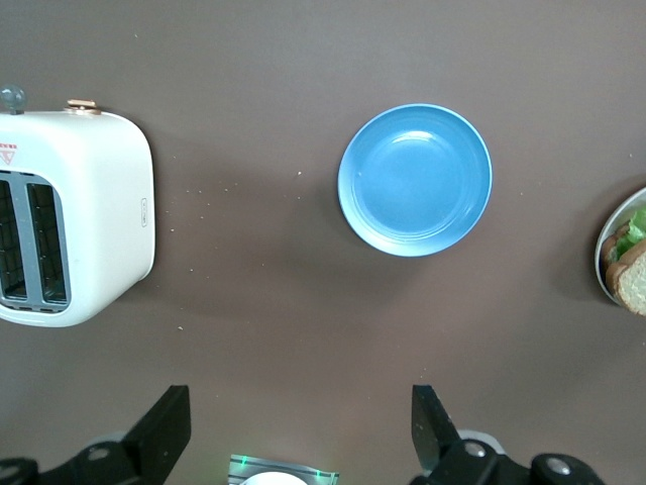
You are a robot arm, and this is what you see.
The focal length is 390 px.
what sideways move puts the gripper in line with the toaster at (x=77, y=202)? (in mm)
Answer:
Around 234 millimeters left.
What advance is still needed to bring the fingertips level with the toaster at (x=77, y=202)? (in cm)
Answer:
The toaster at (x=77, y=202) is 22.4 centimeters ahead.
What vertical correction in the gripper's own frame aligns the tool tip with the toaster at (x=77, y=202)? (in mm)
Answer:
The gripper should go 86 millimeters up.
